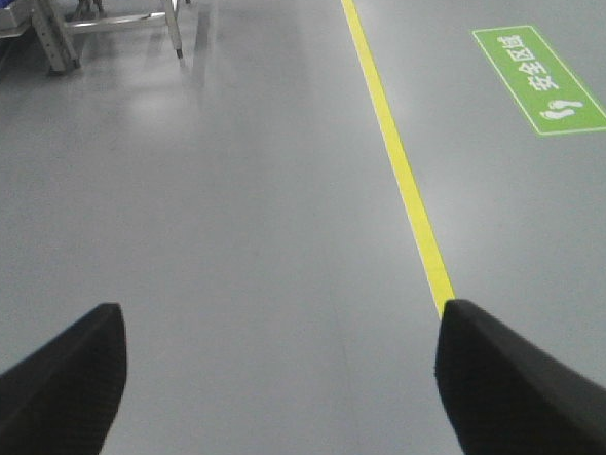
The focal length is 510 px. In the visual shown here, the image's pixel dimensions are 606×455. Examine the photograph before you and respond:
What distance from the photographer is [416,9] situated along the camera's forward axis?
7.902 feet

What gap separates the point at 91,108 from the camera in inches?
78.33

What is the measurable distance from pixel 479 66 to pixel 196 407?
5.482 ft

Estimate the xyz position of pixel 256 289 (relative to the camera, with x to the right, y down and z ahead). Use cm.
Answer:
(-12.6, 16.5, 136.2)

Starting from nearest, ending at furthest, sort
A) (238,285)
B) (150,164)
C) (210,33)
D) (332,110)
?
1. (238,285)
2. (150,164)
3. (332,110)
4. (210,33)

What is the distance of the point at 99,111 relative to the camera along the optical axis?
1969 mm

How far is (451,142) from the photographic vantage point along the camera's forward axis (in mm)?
1736

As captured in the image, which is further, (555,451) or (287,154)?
(287,154)

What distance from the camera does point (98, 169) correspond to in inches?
68.05

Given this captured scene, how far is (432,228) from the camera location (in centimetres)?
147.7

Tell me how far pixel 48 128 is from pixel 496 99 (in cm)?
168.8

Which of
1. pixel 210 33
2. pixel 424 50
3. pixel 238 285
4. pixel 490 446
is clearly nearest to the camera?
pixel 490 446

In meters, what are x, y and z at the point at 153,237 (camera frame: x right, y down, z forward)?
(-0.447, 0.031, 1.504)

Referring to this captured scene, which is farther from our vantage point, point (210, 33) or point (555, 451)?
point (210, 33)

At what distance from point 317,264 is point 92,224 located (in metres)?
0.714

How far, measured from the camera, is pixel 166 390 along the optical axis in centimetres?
117.9

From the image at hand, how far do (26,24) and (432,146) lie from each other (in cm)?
165.9

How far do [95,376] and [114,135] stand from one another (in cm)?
191.9

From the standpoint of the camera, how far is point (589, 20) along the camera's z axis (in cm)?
226.6

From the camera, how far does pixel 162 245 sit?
4.856 ft

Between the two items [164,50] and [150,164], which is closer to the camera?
[150,164]

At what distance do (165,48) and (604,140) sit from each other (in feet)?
5.906

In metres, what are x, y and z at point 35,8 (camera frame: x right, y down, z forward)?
(-1.062, -0.869, 1.961)
